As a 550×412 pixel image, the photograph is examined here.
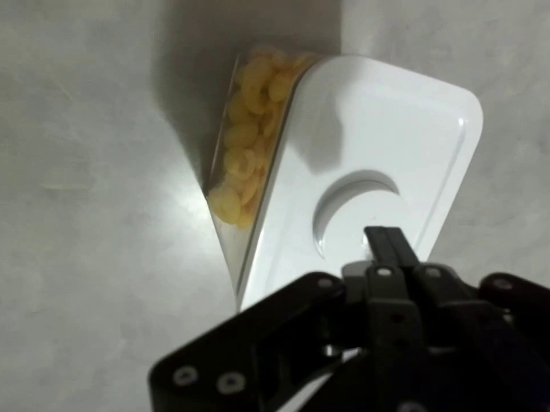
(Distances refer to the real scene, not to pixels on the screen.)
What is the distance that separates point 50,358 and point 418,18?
1.425 ft

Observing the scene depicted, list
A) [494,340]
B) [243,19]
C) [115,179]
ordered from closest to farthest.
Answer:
[494,340] → [243,19] → [115,179]

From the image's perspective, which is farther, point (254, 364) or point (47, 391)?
point (47, 391)

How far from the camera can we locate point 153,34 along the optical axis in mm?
297

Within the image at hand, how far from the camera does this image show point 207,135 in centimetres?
33.7

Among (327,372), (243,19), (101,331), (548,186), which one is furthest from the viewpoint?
(548,186)

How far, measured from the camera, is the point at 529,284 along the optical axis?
11.6cm

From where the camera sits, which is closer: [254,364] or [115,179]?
[254,364]

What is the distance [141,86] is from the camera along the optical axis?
30.9 centimetres

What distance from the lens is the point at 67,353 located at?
15.37 inches

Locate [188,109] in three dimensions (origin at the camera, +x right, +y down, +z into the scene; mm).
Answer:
(-64, -73, 325)

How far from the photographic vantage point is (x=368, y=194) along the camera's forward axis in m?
0.198

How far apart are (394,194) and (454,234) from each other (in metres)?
0.313

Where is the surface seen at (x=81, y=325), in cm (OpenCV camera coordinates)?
(-16.7, 10.5, 38.2)

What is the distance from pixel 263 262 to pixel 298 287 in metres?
0.093

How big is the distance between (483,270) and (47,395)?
498 mm

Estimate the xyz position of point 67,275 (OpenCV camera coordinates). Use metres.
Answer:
(-0.167, 0.057, 0.358)

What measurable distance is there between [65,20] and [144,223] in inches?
6.09

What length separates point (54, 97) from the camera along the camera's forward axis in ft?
0.981

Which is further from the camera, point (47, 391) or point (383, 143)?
point (47, 391)

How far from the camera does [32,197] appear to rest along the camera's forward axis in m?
0.324

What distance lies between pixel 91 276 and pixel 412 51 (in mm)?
334

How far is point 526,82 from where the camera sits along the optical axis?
0.409 m
